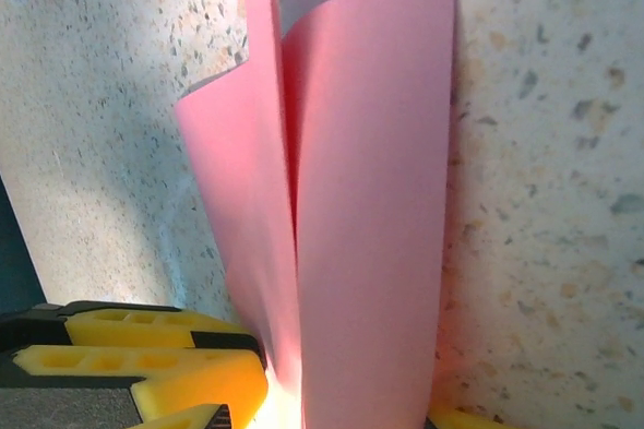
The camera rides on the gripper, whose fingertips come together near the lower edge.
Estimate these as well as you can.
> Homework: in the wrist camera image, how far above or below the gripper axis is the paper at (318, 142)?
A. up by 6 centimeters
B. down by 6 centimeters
A
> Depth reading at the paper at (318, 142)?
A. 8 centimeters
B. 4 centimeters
A
